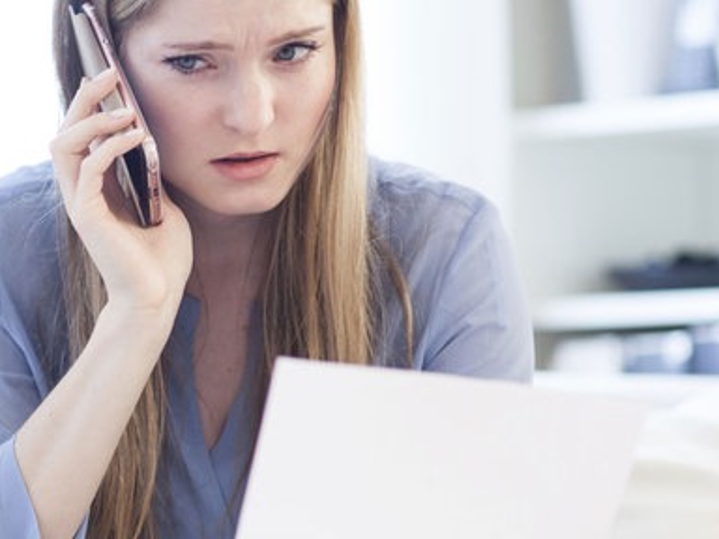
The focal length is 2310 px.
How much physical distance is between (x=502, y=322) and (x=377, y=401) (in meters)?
0.54

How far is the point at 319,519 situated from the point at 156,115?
18.2 inches

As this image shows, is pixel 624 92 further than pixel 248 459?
Yes

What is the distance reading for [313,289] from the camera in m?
1.47

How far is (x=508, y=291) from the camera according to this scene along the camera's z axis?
1.50m

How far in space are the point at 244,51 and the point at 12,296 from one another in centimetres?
26

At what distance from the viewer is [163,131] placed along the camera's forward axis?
1369 millimetres

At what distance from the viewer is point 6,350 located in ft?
4.76

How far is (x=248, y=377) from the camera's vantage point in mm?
1506

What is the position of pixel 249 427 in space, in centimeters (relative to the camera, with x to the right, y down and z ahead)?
(-7, 10, 149)

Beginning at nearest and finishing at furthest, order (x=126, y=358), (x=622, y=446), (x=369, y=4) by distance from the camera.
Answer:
(x=622, y=446) → (x=126, y=358) → (x=369, y=4)

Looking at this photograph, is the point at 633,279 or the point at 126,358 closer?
the point at 126,358

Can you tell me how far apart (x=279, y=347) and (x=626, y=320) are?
2370mm

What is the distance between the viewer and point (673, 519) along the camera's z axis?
183 cm

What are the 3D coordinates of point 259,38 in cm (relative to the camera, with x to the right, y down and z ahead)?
(-6, -13, 132)

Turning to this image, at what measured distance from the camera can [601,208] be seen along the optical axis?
410 cm

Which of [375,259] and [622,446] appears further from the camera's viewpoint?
[375,259]

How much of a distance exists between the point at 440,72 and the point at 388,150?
0.16 meters

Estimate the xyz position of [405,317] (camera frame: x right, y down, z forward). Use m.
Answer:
(0.03, 0.03, 1.48)

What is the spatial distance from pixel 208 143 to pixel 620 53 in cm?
250

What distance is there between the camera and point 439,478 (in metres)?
0.97

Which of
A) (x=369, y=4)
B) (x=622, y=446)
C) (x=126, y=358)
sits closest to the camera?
(x=622, y=446)

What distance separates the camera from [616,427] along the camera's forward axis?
3.24ft
